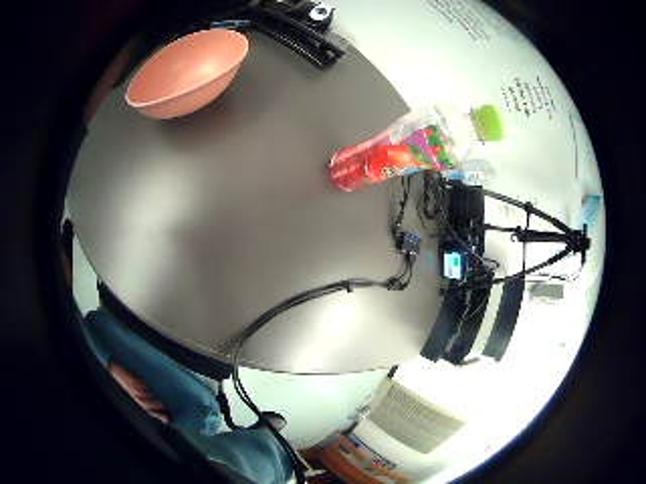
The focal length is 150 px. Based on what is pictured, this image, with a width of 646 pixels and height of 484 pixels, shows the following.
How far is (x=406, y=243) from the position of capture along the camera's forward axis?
12.10 inches

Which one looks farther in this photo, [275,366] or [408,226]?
[408,226]

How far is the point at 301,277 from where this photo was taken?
209 mm

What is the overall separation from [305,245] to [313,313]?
0.11 meters

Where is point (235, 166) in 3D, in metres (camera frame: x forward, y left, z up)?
(0.156, 0.112, 0.081)

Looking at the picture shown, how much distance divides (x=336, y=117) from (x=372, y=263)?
278 mm

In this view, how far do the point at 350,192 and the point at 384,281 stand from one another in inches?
7.72

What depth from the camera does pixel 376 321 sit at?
301 mm

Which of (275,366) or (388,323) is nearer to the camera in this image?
(275,366)

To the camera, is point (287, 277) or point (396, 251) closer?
point (287, 277)

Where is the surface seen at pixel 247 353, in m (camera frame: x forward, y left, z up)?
(0.166, 0.117, -0.177)

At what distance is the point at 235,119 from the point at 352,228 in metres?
0.24

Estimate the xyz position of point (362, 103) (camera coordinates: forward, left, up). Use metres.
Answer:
(0.265, -0.076, 0.286)

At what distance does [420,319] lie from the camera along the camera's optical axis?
434mm

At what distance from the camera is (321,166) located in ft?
0.73

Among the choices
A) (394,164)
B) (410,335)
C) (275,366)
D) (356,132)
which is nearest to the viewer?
(394,164)

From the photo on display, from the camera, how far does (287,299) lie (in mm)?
198

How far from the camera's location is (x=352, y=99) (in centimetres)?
25.0

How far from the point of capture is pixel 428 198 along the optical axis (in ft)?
1.19

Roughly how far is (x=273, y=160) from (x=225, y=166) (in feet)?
0.21

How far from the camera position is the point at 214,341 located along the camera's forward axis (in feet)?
0.46

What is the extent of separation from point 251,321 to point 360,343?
9.40 inches

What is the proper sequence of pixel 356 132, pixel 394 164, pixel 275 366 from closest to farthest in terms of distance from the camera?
pixel 394 164 < pixel 275 366 < pixel 356 132
